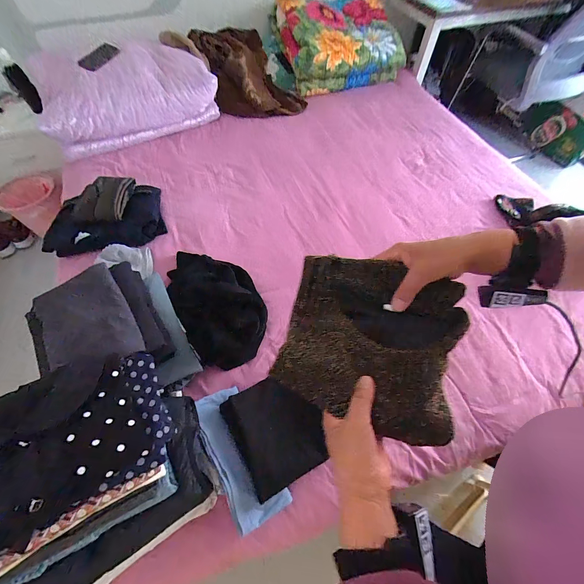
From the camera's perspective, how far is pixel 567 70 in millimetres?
1618

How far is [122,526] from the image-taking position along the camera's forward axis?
443 mm

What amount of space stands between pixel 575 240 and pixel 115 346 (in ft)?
2.446

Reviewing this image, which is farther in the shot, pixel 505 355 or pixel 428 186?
pixel 428 186

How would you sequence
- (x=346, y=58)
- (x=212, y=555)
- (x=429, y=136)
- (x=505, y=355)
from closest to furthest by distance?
(x=212, y=555)
(x=505, y=355)
(x=429, y=136)
(x=346, y=58)

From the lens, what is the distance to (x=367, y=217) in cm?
103.7

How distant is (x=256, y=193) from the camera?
1.054m

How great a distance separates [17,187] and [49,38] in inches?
26.03

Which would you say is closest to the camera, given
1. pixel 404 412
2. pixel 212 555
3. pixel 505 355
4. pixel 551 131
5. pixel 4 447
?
pixel 404 412

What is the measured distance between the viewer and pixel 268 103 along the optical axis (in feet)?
4.377

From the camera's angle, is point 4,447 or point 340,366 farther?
point 4,447

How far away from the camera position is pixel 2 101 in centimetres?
141.0

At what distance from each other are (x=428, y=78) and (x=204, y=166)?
1617mm

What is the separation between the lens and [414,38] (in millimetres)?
1481

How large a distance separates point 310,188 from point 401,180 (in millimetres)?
359

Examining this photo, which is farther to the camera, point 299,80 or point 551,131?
point 551,131

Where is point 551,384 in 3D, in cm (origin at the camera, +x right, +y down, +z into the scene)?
(63.7, 22.7, 69.8)

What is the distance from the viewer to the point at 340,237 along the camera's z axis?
100.9cm

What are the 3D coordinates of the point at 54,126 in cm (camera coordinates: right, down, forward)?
(-89.3, -62.0, 107.0)

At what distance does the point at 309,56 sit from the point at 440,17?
2.715 feet

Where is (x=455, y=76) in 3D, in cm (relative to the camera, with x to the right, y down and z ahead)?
(110.0, -145.1, 191.1)

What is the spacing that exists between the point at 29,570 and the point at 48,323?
0.390m

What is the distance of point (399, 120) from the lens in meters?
1.285
